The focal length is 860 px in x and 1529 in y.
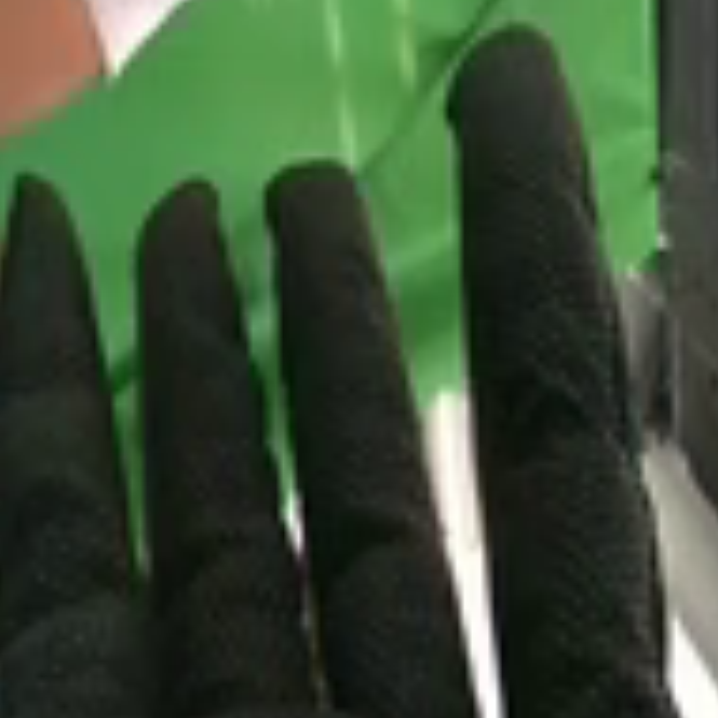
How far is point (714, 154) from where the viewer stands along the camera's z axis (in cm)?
201.7

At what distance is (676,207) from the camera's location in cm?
214.6

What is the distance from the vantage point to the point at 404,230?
4.406ft

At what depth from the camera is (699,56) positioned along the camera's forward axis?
1989mm

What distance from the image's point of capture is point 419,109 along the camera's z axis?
1245 millimetres
